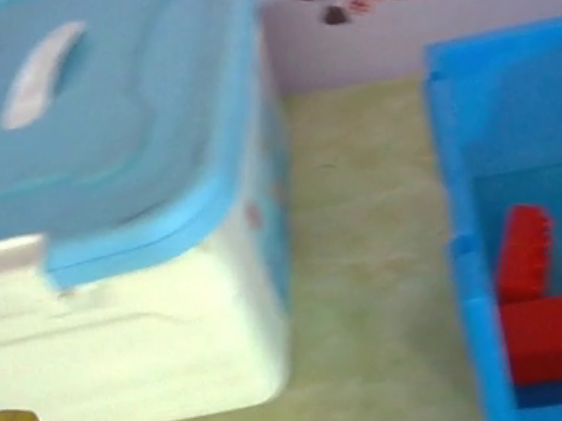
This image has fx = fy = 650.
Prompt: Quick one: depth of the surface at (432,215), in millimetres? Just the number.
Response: 456

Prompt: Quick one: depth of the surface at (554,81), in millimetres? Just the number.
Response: 396

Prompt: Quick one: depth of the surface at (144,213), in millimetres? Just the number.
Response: 258

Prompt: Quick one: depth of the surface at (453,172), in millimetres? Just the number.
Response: 320

